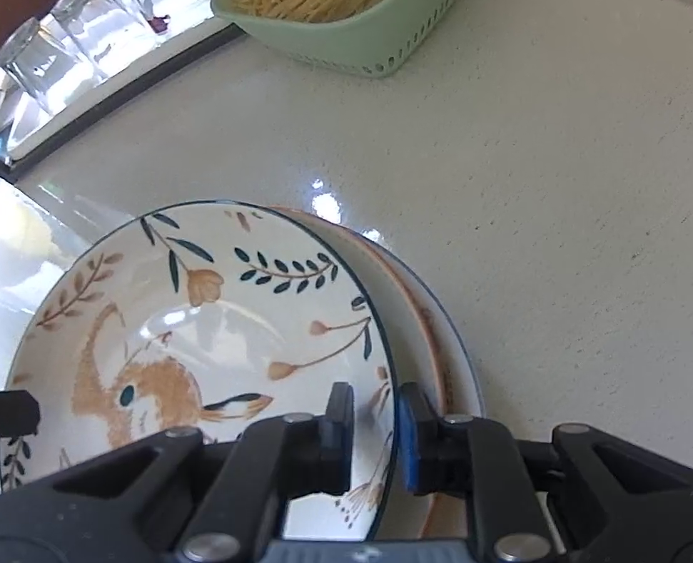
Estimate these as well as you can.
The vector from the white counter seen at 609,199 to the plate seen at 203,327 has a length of 0.18 m.
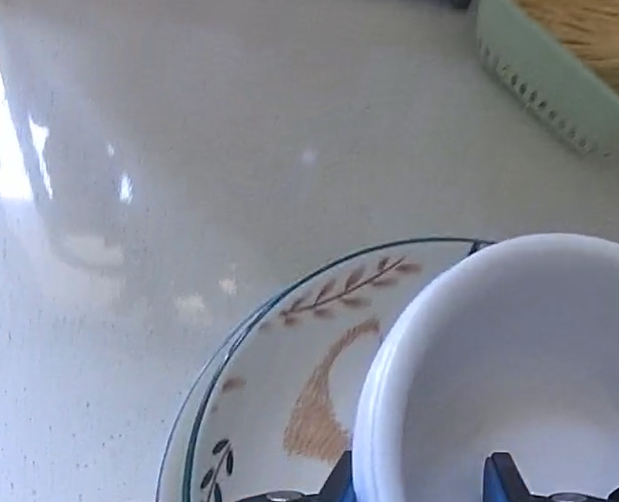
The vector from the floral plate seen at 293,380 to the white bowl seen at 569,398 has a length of 0.09 m.
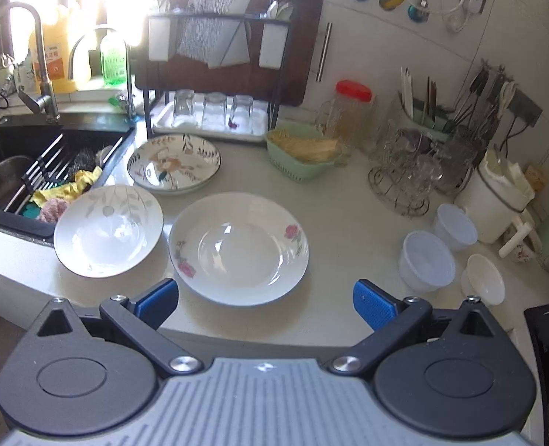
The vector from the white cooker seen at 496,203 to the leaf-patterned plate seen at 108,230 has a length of 0.78 m.
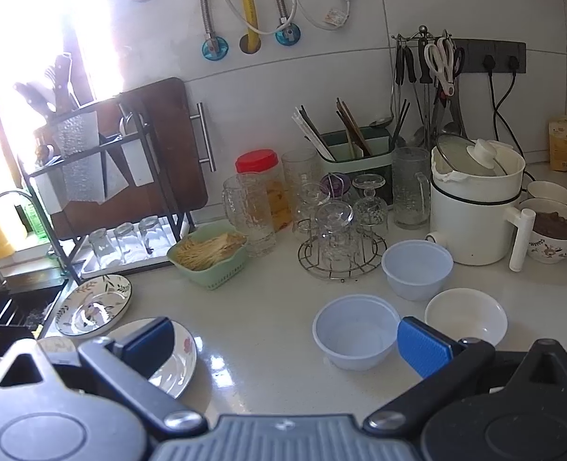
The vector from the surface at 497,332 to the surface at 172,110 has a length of 0.71 m.
